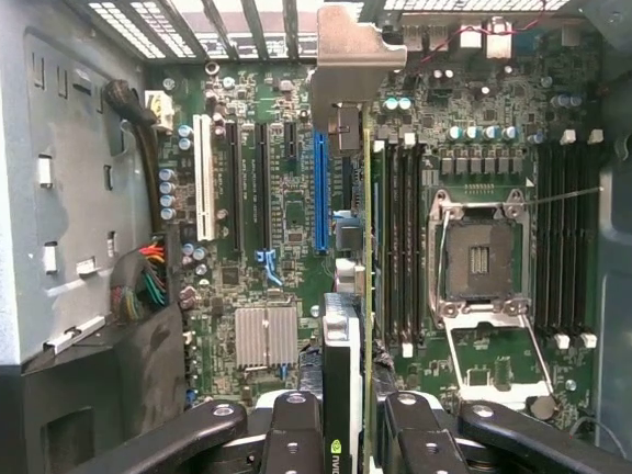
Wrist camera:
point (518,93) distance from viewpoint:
30.8 centimetres
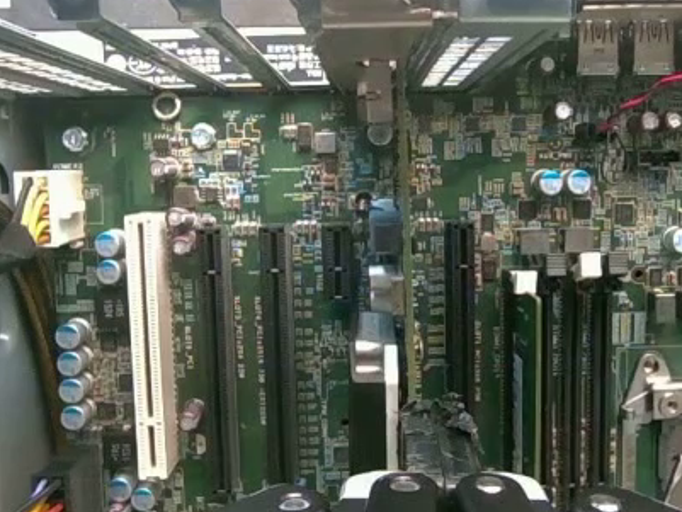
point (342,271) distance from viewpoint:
22.5 centimetres
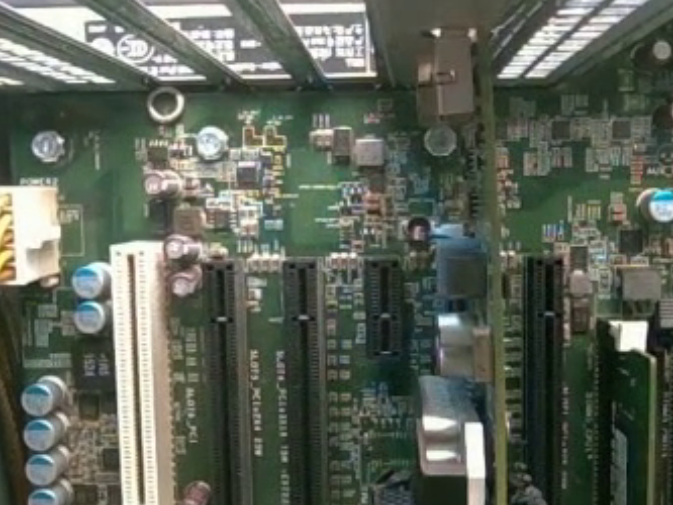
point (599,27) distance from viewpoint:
12.8 centimetres
